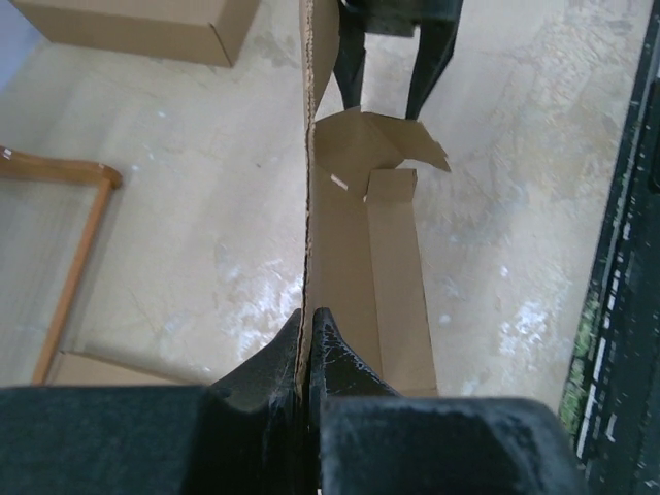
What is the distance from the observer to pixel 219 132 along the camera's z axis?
0.444 metres

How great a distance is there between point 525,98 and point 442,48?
208 millimetres

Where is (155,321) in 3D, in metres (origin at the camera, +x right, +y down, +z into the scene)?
(-0.173, 0.068, 0.384)

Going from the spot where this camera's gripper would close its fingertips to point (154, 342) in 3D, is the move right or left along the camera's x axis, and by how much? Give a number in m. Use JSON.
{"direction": "left", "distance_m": 0.163}

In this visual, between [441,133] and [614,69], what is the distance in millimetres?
195

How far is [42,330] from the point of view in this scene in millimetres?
392

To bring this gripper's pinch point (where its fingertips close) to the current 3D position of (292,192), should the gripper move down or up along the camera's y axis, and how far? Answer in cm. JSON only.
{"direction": "up", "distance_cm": 8.5}

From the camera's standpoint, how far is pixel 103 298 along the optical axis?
0.397 meters

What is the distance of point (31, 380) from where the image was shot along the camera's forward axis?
376 mm

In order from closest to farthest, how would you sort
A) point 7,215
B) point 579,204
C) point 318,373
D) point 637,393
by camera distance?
point 318,373, point 637,393, point 579,204, point 7,215

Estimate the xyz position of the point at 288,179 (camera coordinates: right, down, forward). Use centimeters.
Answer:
(-4.9, -7.3, 41.6)

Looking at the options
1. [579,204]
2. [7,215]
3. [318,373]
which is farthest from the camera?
[7,215]

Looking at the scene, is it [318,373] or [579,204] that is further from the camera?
[579,204]

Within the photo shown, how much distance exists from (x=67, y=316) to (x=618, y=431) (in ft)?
1.594

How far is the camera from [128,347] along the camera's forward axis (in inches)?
14.93

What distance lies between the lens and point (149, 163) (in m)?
0.440

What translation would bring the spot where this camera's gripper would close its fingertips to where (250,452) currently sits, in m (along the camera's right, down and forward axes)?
(-0.002, 0.000, -0.099)

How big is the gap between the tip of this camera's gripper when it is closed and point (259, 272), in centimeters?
24.9

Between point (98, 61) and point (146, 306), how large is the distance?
33.0 cm

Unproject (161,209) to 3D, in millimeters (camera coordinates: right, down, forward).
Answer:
(-183, -43, 421)

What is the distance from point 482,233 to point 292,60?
0.956 feet

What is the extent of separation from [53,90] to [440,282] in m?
0.514

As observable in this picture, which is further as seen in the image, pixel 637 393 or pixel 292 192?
pixel 292 192

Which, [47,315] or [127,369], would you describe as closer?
[127,369]

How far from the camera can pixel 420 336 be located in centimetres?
34.7

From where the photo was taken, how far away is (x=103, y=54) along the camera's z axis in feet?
1.635

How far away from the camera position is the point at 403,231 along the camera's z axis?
1.228 ft
